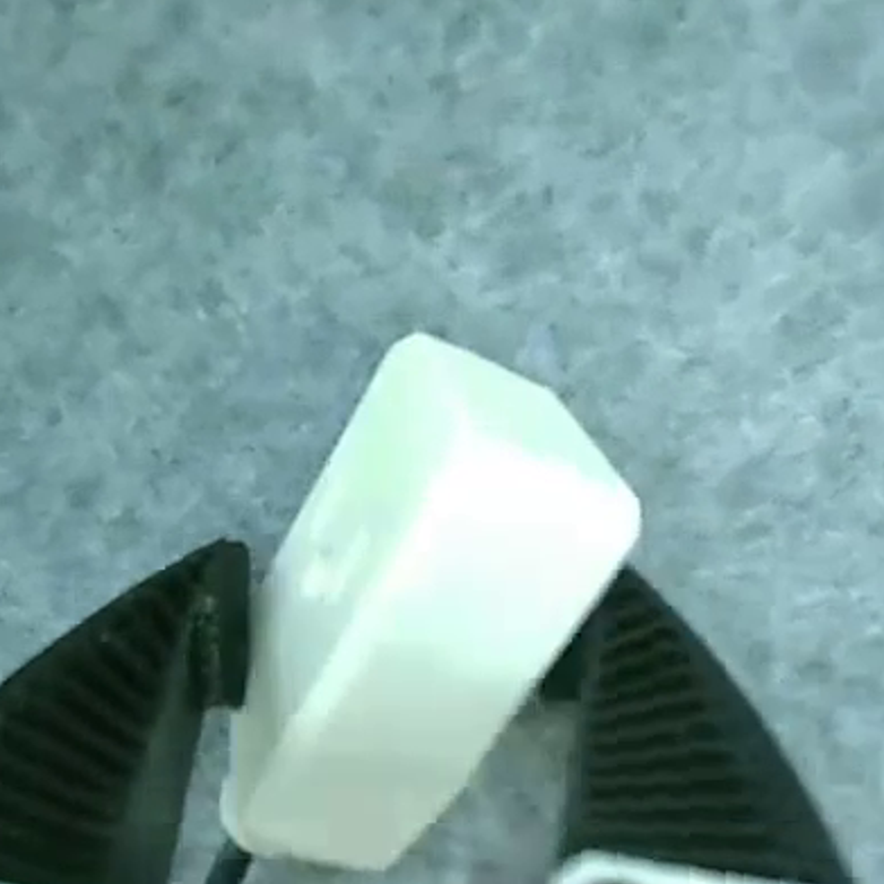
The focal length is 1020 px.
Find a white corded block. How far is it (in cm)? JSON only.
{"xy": [464, 525], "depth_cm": 9.2}
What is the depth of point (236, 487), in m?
0.12
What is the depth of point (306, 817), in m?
0.11
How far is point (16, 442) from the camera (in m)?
0.13
